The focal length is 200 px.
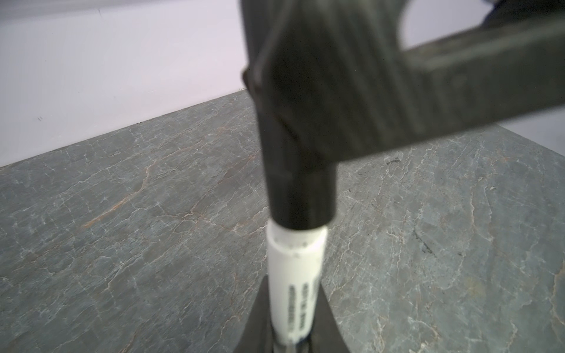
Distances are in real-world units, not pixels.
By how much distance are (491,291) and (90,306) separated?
421 millimetres

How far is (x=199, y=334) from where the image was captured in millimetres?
189

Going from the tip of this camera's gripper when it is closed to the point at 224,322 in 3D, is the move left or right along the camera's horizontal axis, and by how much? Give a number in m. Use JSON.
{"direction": "left", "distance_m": 0.060}

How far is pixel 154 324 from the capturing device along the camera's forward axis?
0.634 feet

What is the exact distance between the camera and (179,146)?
354mm

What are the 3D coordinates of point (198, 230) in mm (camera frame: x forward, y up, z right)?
(254, -68, -113)

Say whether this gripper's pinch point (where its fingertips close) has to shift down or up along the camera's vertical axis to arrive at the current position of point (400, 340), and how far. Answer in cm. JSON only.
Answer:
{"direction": "down", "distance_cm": 9.6}

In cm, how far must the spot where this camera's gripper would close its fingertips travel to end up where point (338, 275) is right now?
15.2

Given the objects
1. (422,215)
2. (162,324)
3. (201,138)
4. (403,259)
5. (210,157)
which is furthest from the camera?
(201,138)

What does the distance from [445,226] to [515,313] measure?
9.3cm

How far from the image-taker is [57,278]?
0.22 meters

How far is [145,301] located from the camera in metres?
0.20

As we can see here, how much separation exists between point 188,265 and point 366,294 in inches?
7.83

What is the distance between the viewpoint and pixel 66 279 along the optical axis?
218 millimetres

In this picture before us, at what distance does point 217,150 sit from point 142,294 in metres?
0.21

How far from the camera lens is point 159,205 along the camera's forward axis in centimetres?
27.7

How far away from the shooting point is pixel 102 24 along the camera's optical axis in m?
0.32

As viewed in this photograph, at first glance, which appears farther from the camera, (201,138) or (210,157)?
(201,138)

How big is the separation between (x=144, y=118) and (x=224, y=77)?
18.7 cm

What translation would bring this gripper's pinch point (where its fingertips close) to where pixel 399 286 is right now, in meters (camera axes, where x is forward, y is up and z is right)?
(0.122, -0.064, 0.123)

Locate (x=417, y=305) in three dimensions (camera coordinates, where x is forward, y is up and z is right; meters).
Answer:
(0.205, -0.128, 0.135)

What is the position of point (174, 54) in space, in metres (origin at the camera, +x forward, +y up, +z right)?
(0.389, 0.218, -0.219)

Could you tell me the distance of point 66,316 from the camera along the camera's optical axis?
197mm

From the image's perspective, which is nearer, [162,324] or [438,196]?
[162,324]

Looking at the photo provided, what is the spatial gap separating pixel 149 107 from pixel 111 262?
29.7 centimetres

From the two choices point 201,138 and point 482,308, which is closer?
point 482,308

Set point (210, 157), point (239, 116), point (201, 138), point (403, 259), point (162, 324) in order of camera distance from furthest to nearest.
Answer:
point (239, 116) → point (201, 138) → point (210, 157) → point (403, 259) → point (162, 324)
